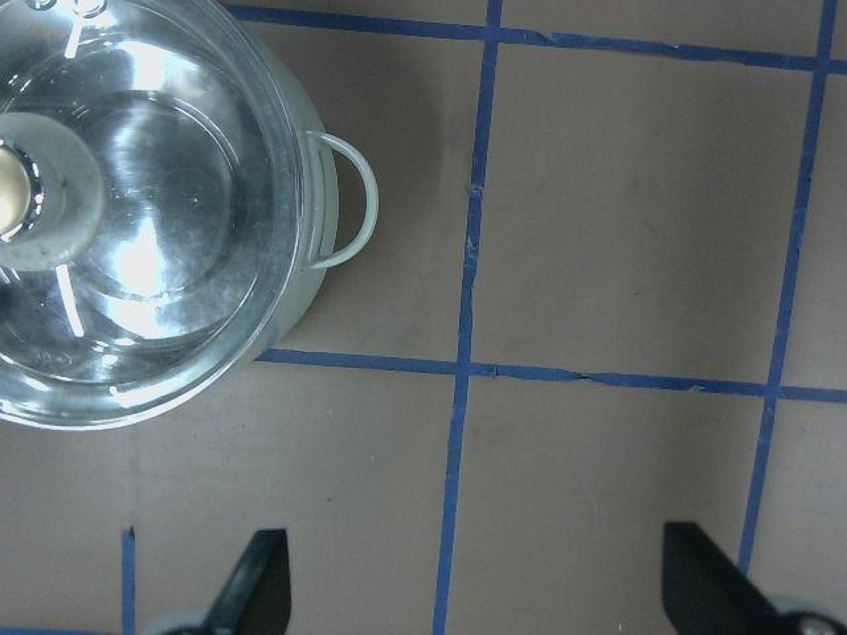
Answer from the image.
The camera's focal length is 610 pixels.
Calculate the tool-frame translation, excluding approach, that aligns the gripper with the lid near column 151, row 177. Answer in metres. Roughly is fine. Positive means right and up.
[-0.19, 0.13]
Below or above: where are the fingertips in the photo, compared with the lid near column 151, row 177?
below
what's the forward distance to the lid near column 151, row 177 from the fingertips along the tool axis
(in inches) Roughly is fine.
9
